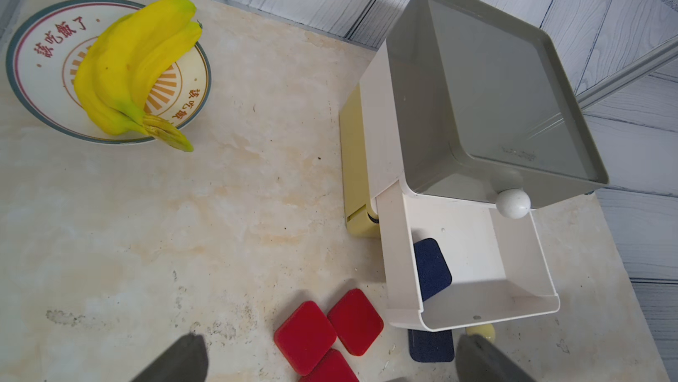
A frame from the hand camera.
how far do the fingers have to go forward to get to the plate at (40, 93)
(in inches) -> About 9.8in along the axis.
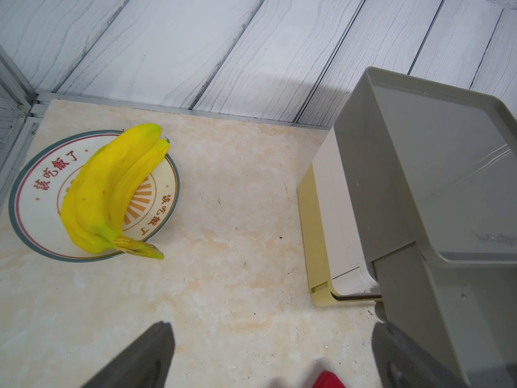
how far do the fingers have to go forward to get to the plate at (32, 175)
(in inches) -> About 8.6in along the axis.
